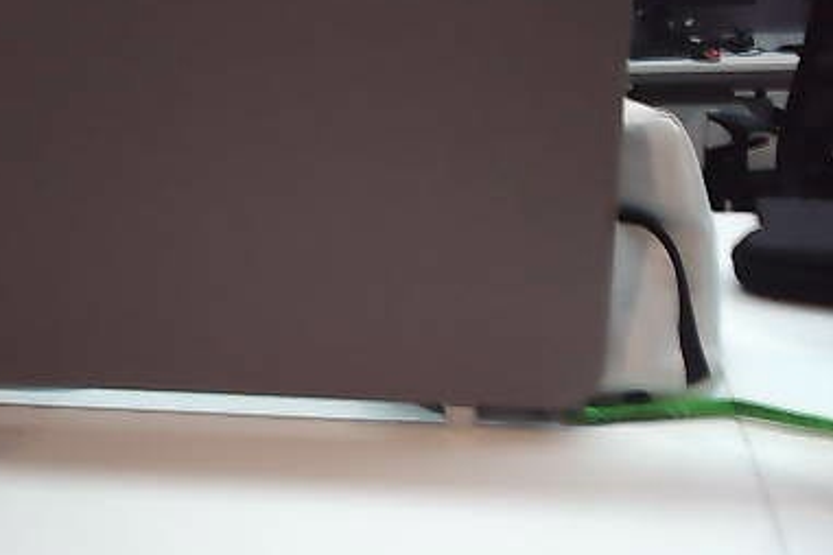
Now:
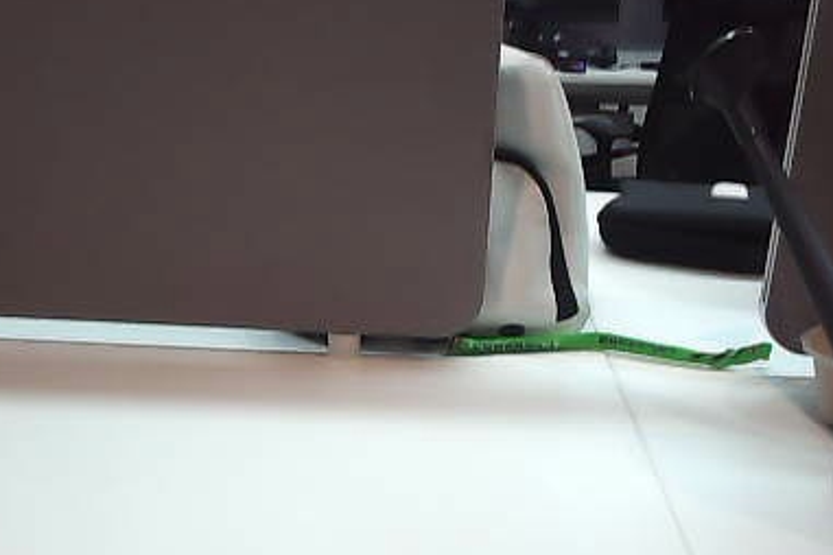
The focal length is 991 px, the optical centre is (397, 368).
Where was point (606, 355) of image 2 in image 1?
[740, 423]
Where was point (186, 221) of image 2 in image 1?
[300, 296]
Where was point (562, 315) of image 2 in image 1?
[692, 379]
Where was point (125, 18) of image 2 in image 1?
[237, 101]
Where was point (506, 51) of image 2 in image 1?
[629, 108]
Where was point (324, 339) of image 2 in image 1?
[441, 410]
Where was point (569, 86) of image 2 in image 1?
[703, 75]
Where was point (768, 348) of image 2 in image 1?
out of view
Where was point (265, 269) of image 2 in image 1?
[379, 342]
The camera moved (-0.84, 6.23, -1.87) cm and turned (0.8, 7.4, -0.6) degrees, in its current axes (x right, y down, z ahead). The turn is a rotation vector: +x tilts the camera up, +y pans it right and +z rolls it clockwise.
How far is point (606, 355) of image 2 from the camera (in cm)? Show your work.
Same point in image 1: (740, 423)
Lens distortion: small
Without the rotation = (740, 423) rotated by (-0.8, -7.4, 0.6) degrees = (602, 438)
Parallax in y = 438 - 355 = 83 px
Pixels from centre = 438 - 368 = 70 px
Depth = (focal length · move down - pixels from centre · move ahead) / parallax = (991 · 6.23 - 70 · (-1.87)) / 83 = (6173.93 - (-130.9)) / 83 = 6304.83 / 83 = 76.0 cm
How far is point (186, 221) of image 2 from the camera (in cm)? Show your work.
Same point in image 1: (300, 296)
Lens distortion: small
Without the rotation = (300, 296) rotated by (-0.8, -7.4, 0.6) degrees = (169, 307)
Parallax in y = 307 - 221 = 86 px
Pixels from centre = 307 - 368 = -61 px
Depth = (focal length · move down - pixels from centre · move ahead) / parallax = (991 · 6.23 - (-61) · (-1.87)) / 86 = (6173.93 - 114.07) / 86 = 6059.86 / 86 = 70.5 cm
